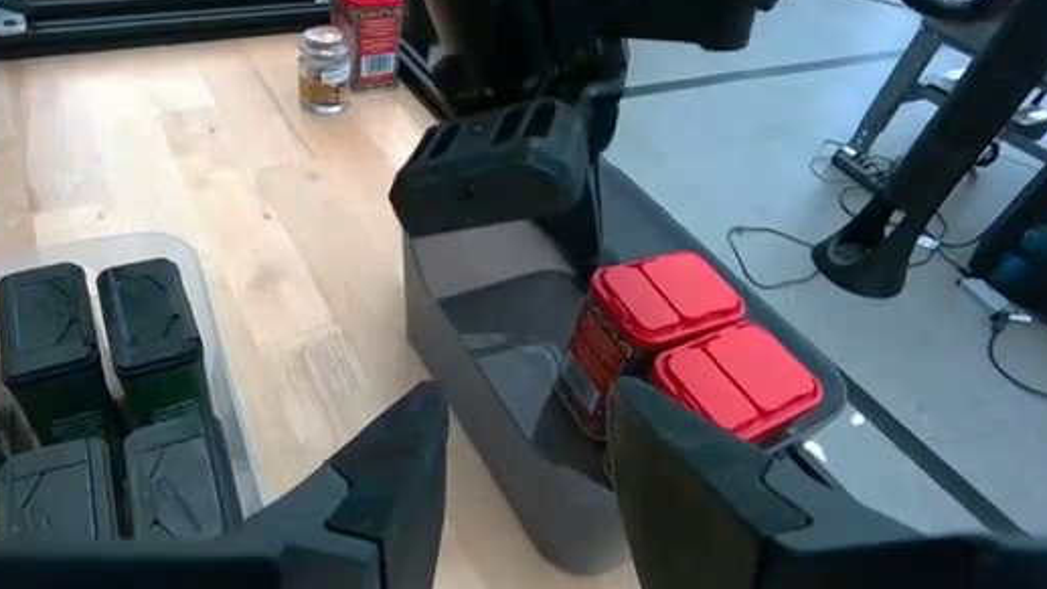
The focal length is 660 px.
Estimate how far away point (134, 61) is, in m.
0.550
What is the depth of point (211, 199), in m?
0.437
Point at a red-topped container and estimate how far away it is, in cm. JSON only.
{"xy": [663, 300], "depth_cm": 29.8}
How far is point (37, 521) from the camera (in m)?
0.189
